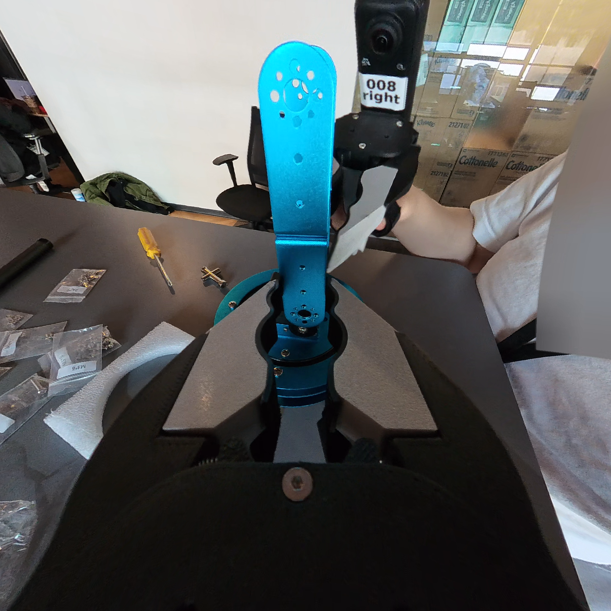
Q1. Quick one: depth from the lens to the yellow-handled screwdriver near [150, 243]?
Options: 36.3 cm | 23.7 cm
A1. 36.3 cm

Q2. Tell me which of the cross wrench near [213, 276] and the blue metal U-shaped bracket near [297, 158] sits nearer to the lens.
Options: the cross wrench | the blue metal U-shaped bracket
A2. the blue metal U-shaped bracket

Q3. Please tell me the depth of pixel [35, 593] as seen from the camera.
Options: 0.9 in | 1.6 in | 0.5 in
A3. 1.6 in

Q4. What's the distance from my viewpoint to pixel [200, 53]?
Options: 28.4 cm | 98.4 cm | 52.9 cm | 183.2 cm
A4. 183.2 cm

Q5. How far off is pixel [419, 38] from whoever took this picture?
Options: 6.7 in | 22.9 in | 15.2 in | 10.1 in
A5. 6.7 in

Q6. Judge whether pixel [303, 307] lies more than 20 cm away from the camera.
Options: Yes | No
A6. No

